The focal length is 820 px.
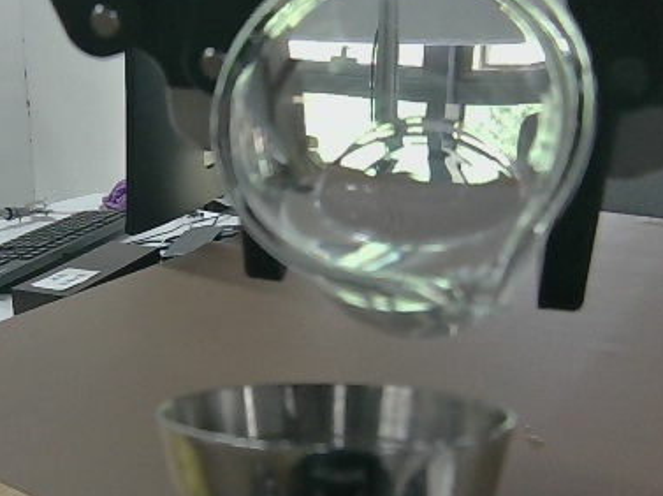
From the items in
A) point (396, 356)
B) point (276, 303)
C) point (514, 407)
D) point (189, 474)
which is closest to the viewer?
point (189, 474)

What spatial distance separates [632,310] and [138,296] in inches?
19.56

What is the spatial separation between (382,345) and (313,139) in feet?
1.725

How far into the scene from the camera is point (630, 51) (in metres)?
0.200

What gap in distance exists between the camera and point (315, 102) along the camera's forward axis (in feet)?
0.711

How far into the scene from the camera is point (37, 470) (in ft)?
1.658

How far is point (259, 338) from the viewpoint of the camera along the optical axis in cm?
73.4

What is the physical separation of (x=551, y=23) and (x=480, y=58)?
18mm

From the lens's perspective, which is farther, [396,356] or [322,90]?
[396,356]

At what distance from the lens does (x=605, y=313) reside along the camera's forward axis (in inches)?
32.63

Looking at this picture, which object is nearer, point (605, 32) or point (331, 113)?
point (605, 32)

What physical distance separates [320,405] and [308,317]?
0.606m

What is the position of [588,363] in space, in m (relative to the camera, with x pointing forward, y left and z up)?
(0.710, -0.214, -0.097)

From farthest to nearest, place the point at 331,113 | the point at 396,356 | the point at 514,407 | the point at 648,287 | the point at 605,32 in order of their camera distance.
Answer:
the point at 648,287, the point at 396,356, the point at 514,407, the point at 331,113, the point at 605,32

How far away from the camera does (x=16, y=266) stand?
1157mm

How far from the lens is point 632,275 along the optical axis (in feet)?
3.161

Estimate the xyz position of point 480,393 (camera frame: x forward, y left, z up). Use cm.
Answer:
(64.4, -11.5, -11.2)

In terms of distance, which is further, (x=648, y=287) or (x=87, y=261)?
(x=87, y=261)

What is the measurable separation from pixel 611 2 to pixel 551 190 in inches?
1.81

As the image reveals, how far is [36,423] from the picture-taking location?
1.849ft

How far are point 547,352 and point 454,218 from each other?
0.540 metres

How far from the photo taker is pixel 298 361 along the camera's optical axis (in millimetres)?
690

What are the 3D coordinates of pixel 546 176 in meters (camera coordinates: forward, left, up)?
(0.212, -0.054, 0.018)
